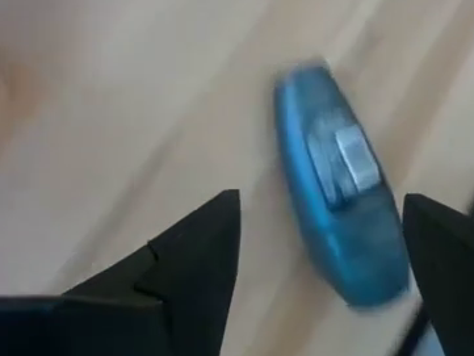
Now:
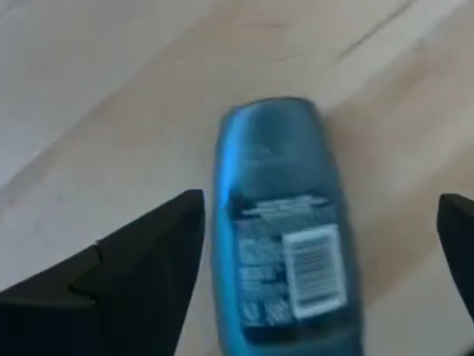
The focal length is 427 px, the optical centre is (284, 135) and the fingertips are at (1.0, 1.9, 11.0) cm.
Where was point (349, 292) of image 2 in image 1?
[379, 170]
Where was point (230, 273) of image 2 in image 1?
[308, 170]
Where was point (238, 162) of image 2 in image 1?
[297, 106]
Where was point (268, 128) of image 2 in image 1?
[307, 85]
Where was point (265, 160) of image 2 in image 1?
[311, 103]
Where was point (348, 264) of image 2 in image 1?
[372, 154]
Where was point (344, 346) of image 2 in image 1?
[384, 204]
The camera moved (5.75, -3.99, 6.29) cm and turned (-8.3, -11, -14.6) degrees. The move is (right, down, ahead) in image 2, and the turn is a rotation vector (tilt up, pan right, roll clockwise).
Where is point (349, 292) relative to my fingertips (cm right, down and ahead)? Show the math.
Match in image 1: (379, 170)
Lens distortion: small
Without the rotation = (379, 170) rotated by (8.3, 11, 14.6) degrees = (464, 144)
Shift in y = 144 - 292 = -148 px
Pixels from centre = 144 - 135 = 9 px
Depth = (focal length · move down - pixels from centre · move ahead) / shift = (427 · (-3.99) - 9 · 6.29) / (-148) = (-1703.73 - 56.61) / (-148) = -1760.34 / (-148) = 11.9 cm
Right of the camera = (x - centre x) · depth / focal length = (349 - 284) · 11.9 / 427 = 1.8 cm
Down from the camera = (y - centre y) · depth / focal length = (292 - 135) · 11.9 / 427 = 4.4 cm
From the fingertips = (right, down, depth) - fingertips = (1.8, 4.4, 11.9) - (1.0, 1.9, 11.0) = (0.8, 2.5, 0.9) cm
Is that point where the fingertips would close? no
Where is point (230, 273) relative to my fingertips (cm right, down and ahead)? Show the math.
Match in image 1: (308, 170)
Lens distortion: small
Without the rotation = (308, 170) rotated by (8.3, 11, 14.6) degrees = (389, 124)
Shift in x = 389 - 230 = 159 px
Pixels from centre = 389 - 284 = 105 px
Depth = (focal length · move right - pixels from centre · move ahead) / shift = (427 · 5.75 - 105 · 6.29) / 159 = (2455.25 - 660.45) / 159 = 1794.8 / 159 = 11.3 cm
Right of the camera = (x - centre x) · depth / focal length = (230 - 284) · 11.3 / 427 = -1.4 cm
Down from the camera = (y - centre y) · depth / focal length = (273 - 135) · 11.3 / 427 = 3.7 cm
From the fingertips = (right, down, depth) - fingertips = (-1.4, 3.7, 11.3) - (1.0, 1.9, 11.0) = (-2.4, 1.8, 0.3) cm
Is that point where the fingertips would close? maybe
